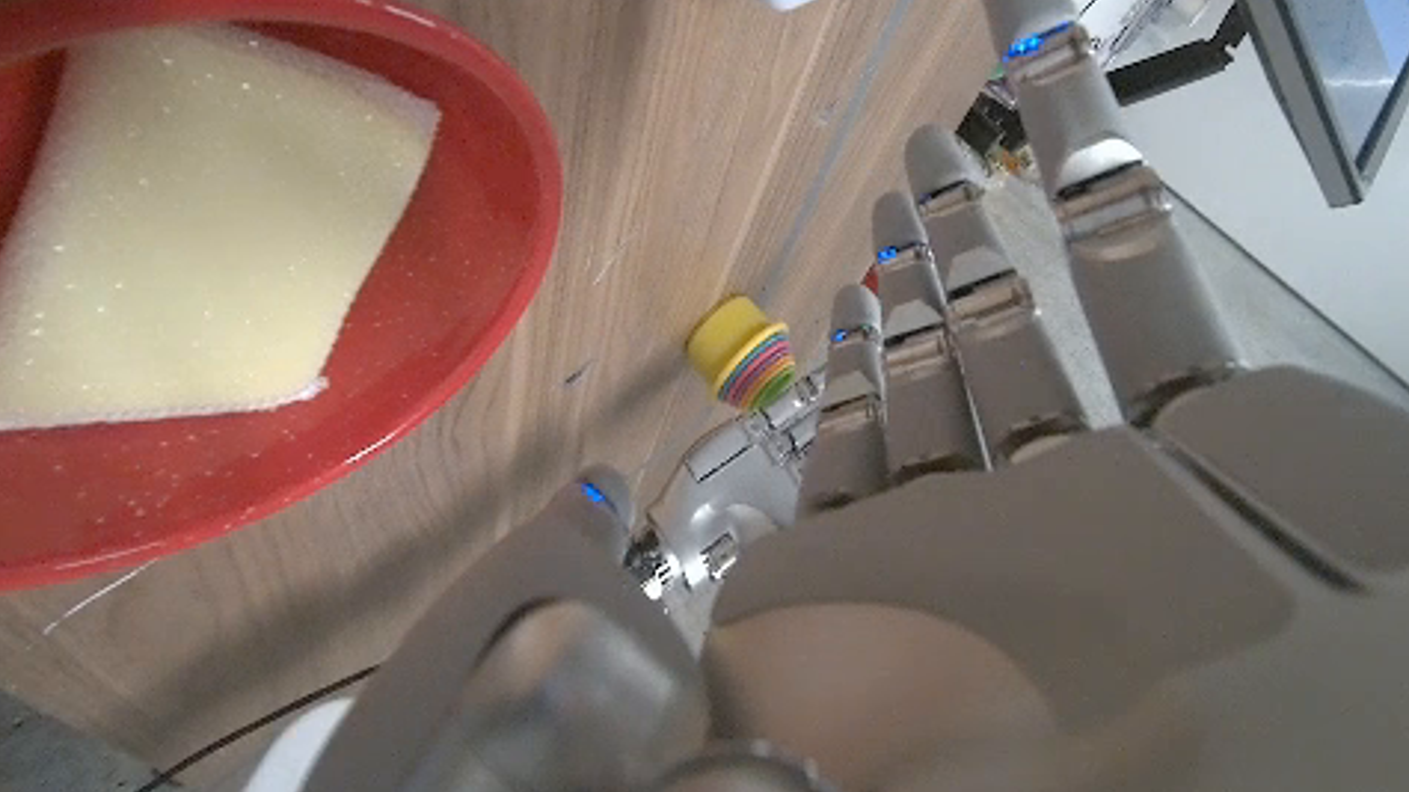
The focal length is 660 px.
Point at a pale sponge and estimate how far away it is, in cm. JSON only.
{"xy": [232, 152], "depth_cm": 15.0}
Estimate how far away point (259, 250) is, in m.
0.166
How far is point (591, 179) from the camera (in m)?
0.299
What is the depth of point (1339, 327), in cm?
200.5
